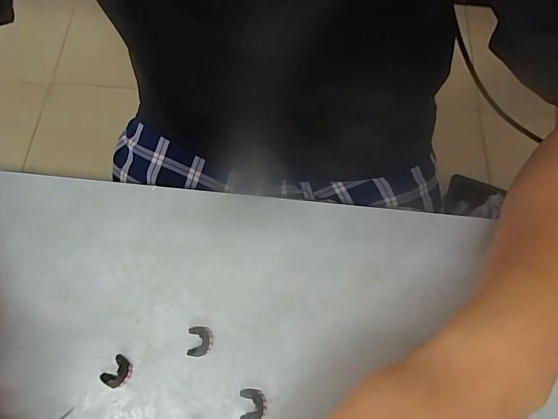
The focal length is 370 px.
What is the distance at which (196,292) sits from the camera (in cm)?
22.2

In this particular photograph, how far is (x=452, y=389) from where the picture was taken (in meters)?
0.142

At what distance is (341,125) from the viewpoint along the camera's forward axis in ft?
1.356

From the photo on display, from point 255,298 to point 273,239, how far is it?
37 millimetres

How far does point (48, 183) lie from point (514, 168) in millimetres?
1126

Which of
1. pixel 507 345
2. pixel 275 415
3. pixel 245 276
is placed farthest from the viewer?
pixel 245 276

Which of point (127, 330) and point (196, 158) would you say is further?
point (196, 158)

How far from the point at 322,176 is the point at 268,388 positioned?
296 millimetres

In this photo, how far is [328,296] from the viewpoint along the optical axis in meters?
0.224

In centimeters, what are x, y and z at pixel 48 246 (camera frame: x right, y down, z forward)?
(-14.8, 2.3, 22.9)

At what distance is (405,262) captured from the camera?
22.9cm

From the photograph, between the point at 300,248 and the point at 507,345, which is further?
the point at 300,248

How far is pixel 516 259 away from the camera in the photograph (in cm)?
18.5

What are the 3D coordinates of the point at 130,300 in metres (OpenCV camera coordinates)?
(-0.089, 0.054, 0.218)

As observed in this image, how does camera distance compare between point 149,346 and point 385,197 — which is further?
point 385,197

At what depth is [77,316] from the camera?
21.4cm

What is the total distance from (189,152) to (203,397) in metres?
0.298

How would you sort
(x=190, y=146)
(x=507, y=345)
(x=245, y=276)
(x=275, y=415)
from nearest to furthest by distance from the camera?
1. (x=507, y=345)
2. (x=275, y=415)
3. (x=245, y=276)
4. (x=190, y=146)

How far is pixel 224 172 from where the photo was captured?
1.480ft

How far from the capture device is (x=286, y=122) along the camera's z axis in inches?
16.47

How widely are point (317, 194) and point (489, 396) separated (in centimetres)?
34.4

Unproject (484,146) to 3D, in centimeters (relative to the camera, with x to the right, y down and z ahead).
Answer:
(59.2, -18.3, 111.1)
